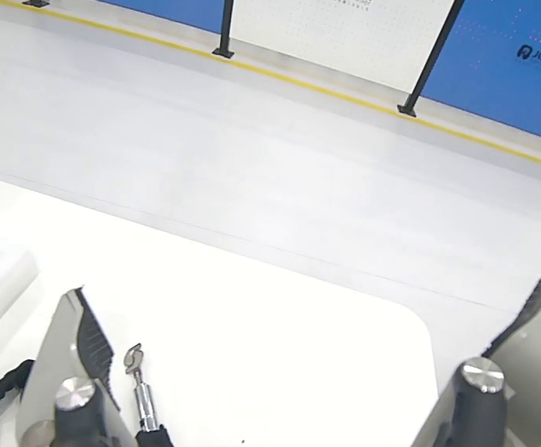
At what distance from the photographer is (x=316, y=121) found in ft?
7.461

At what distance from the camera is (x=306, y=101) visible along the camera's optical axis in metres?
2.451

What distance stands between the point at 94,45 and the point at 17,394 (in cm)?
250.4

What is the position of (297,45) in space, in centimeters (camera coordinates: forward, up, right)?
(243.7, 110.9, 16.9)

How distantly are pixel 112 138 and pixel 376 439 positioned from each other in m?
1.699

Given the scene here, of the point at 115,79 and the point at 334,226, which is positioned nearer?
the point at 334,226

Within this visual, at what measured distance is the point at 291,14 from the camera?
2333 mm

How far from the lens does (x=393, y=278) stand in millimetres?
1434

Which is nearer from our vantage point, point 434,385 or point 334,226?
point 434,385

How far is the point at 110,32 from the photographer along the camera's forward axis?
8.486 ft

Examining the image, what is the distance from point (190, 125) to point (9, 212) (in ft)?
4.950

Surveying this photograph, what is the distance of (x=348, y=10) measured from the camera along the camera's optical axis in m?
2.258

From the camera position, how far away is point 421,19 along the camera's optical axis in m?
2.221

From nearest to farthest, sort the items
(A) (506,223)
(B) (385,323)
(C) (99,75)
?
(B) (385,323), (A) (506,223), (C) (99,75)

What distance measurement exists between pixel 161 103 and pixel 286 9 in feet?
3.155

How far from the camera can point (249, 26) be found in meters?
2.428

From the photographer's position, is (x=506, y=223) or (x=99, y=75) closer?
(x=506, y=223)

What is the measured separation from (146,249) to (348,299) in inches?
11.48

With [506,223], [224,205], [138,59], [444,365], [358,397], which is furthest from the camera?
[138,59]

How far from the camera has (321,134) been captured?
217.3cm

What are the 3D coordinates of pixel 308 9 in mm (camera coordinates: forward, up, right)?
(2299, 1253, 224)

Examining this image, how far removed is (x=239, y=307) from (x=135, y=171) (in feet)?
4.186

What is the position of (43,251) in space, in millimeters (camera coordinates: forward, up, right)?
(490, -35, -289)
